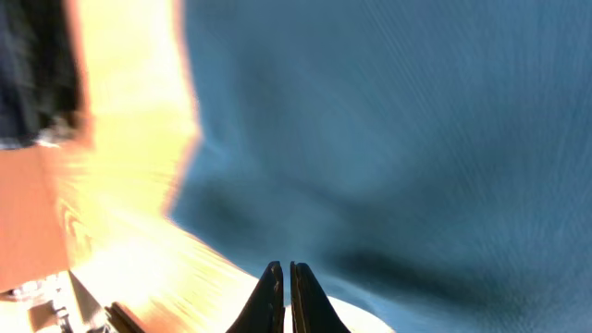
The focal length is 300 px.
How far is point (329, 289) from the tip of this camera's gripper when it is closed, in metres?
0.084

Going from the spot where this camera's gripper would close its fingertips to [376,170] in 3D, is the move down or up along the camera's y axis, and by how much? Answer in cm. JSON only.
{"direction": "up", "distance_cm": 3.3}

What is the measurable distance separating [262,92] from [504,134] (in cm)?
11.8

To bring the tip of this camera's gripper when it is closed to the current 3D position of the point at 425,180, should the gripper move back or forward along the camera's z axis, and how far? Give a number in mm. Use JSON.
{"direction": "forward", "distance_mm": 30}

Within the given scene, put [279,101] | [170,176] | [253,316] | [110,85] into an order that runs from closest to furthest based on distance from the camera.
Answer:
[253,316]
[279,101]
[170,176]
[110,85]

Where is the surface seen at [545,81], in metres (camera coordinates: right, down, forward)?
(0.079, -0.026, 0.093)

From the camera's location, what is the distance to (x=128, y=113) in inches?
12.17

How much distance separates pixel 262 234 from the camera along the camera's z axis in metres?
0.197

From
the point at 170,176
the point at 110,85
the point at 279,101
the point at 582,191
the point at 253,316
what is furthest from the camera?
the point at 110,85

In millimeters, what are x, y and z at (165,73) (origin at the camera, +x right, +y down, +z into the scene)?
(-103, -74, 240)

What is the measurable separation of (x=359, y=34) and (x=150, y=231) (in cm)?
32.6

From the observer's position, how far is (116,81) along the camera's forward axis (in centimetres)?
31.1

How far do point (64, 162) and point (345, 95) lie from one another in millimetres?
625

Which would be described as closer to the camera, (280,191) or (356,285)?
(356,285)

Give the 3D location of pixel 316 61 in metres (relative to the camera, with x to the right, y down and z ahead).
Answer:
(0.011, -0.050, 0.144)

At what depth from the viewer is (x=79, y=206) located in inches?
22.62

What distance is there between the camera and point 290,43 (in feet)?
0.495

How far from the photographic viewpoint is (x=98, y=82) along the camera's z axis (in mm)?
344

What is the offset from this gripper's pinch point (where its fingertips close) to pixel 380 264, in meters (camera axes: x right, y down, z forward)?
(0.043, 0.013, 0.051)

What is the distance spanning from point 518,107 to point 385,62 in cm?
5.1

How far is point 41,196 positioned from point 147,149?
71.4 centimetres

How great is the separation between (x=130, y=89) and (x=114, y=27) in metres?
0.059

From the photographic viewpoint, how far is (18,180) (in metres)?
0.750

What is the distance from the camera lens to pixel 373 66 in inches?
5.05

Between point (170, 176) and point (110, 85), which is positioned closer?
point (170, 176)

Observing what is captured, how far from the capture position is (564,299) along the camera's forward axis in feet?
0.336

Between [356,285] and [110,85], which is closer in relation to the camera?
[356,285]
